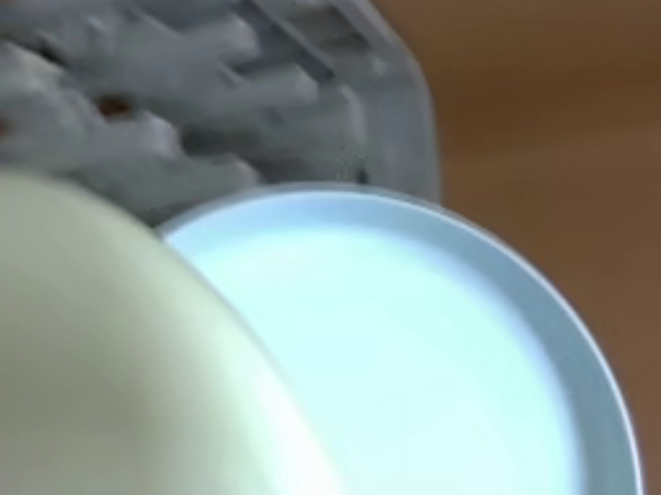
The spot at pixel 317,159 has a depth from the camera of 478mm.
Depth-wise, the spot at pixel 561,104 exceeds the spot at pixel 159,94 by 221mm.
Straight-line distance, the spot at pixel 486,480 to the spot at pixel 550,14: 278mm.
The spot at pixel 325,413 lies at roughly 273mm from the camera.
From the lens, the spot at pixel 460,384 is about 271mm away.
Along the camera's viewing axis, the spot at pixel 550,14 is 451mm out.
